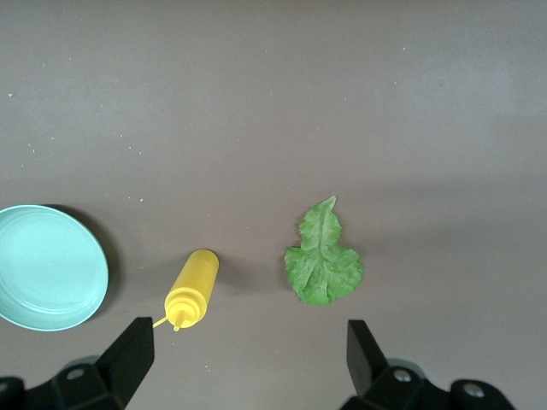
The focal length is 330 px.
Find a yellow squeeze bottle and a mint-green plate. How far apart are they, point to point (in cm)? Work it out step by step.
Yellow squeeze bottle: at (186, 301), depth ≈ 36.1 cm
Mint-green plate: at (54, 268), depth ≈ 50.2 cm
Gap across the image ≈ 24.2 cm
Depth gap = 50.2 − 36.1 = 14.1 cm
Straight-line distance = √(gap across the image² + depth gap²) = √(24.2² + 14.1²) = 28.0 cm
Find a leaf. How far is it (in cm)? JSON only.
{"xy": [323, 271], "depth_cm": 50.2}
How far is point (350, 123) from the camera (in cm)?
46.6
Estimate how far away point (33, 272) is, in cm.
50.3
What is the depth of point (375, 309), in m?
0.529
